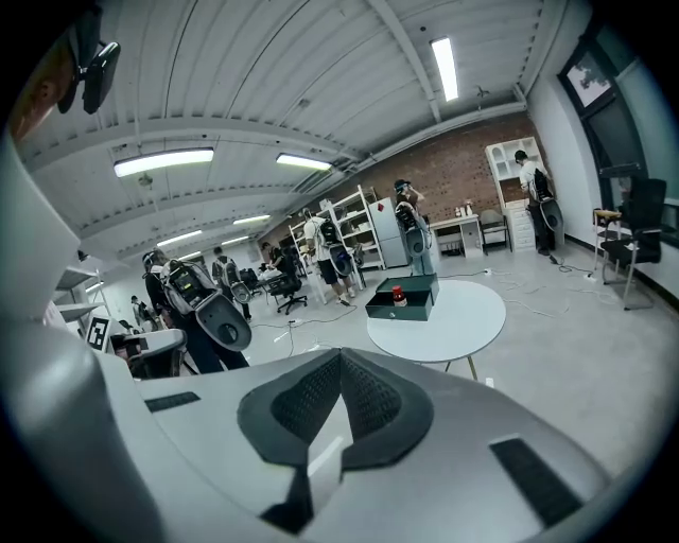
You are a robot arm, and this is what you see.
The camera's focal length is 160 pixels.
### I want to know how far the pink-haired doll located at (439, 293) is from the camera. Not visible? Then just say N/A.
N/A

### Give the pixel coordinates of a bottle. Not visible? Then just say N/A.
(400, 297)

